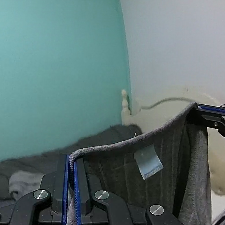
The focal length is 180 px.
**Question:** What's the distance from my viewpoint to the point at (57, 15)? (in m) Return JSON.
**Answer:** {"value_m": 1.26}

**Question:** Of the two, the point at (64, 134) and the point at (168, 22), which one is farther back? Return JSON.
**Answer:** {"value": "point at (64, 134)"}

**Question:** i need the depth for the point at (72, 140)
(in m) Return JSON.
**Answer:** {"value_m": 1.51}

